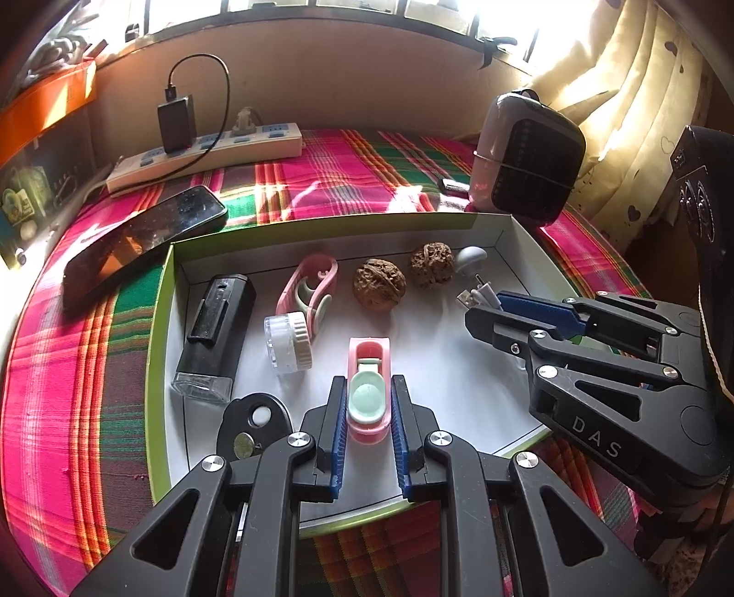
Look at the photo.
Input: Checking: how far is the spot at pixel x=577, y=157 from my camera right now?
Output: Around 18.9 centimetres
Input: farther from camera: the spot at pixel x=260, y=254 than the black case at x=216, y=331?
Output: Yes
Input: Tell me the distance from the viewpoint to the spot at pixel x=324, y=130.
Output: Around 36.5 centimetres
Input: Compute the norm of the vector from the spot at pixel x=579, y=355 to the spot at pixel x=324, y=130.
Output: Around 43.2 centimetres
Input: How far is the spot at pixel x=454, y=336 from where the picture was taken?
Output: Around 16.0 centimetres
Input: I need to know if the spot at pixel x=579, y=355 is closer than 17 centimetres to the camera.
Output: Yes
